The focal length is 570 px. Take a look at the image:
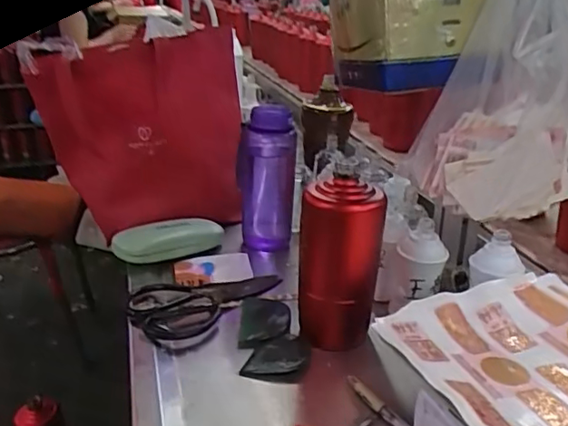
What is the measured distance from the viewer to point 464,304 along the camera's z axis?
571 millimetres

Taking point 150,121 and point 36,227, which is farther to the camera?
point 36,227

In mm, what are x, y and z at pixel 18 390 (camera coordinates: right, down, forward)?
(-667, 446, 1427)

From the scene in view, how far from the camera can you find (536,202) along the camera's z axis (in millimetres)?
592

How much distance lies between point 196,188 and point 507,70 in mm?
438

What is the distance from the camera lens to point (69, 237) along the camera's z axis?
1.640 m

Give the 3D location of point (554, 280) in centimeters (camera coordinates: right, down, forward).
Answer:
(28.8, 7.2, 60.4)

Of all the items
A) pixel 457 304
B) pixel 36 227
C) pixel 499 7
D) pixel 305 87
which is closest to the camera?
pixel 499 7

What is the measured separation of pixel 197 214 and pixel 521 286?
17.32 inches

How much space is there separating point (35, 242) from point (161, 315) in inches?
34.06

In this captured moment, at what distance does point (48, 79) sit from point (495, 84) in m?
0.551

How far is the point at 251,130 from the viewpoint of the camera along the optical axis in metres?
0.731

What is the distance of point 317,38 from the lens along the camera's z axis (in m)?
1.425

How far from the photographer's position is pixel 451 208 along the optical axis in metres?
0.602

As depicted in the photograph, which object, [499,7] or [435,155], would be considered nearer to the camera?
[499,7]

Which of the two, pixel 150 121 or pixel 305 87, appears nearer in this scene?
pixel 150 121

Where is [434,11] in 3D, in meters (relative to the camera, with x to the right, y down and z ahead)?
(0.136, -0.183, 0.515)

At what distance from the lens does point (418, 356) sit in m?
0.489

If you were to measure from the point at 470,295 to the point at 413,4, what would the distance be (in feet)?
0.951

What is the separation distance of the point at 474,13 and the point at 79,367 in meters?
1.330

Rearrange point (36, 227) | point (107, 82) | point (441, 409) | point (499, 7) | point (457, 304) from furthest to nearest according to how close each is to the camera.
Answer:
point (36, 227)
point (107, 82)
point (457, 304)
point (499, 7)
point (441, 409)

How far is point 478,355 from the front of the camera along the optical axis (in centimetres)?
51.4

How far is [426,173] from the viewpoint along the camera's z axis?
0.572 meters
